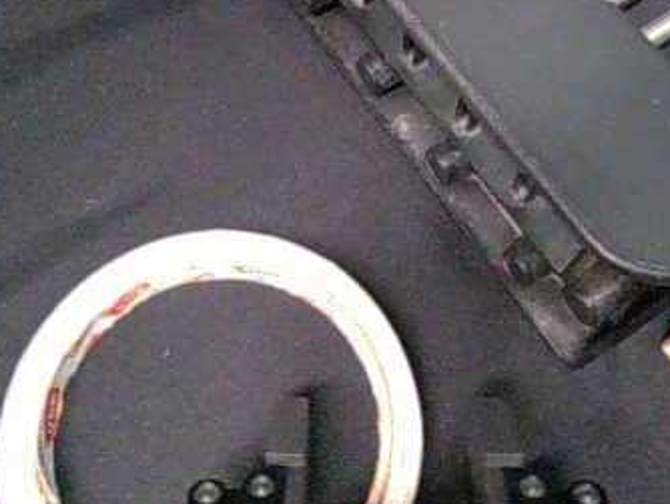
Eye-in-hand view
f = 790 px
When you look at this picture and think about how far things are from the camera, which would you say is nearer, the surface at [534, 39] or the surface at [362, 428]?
the surface at [534, 39]
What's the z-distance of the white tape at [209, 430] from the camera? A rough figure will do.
~186 millimeters
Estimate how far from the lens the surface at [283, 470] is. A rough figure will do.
~166 millimeters
